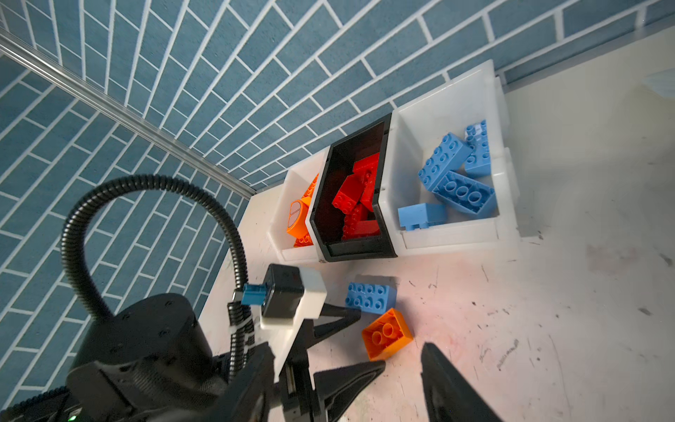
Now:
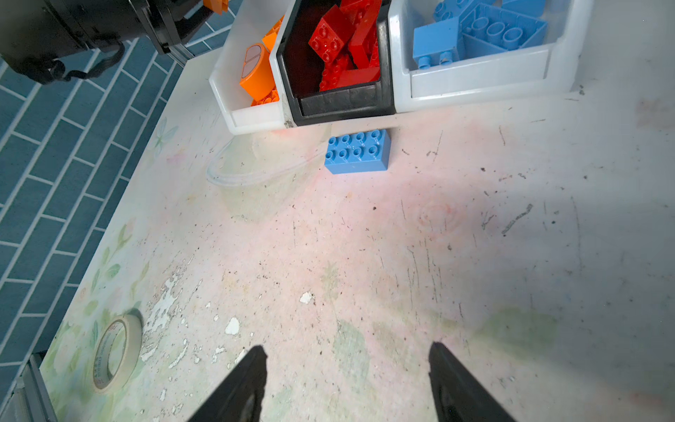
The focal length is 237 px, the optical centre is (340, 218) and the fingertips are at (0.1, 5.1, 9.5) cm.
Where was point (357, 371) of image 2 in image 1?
out of view
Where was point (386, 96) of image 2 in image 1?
[388, 247]
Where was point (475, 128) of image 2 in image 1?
[463, 265]
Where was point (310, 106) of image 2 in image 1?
[335, 249]
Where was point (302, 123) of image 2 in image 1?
[332, 261]
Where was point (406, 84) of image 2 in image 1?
[400, 240]
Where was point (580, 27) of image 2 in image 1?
[509, 210]
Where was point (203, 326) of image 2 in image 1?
out of view
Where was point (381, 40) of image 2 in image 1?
[377, 213]
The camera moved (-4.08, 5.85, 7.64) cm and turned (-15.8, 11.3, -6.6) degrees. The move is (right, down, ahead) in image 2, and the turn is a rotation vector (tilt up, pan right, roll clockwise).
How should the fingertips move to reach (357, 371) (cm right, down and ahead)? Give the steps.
Same point in image 1: out of view, so can't triangulate
Depth by eye ≈ 19.1 cm
Right of the camera ≈ 1.3 cm
Down from the camera ≈ 11.5 cm
From the fingertips = (right, down, depth) − fingertips = (1.3, 11.5, 19.1) − (0.1, 5.1, 9.5) = (1.2, 6.4, 9.6) cm
If I closed now, would that point be between the fingertips? no
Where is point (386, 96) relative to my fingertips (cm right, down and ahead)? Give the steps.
Same point in image 1: (388, 247)
Lens distortion: small, but non-square pixels can throw off triangulation
Depth by eye ≈ 21.5 cm
Right of the camera ≈ 4.2 cm
Down from the camera ≈ -10.3 cm
From the fingertips = (right, down, depth) − fingertips = (4.2, -10.3, 21.5) − (0.1, 5.1, 9.5) = (4.1, -15.4, 12.0) cm
If I closed now, would that point be between the fingertips? no
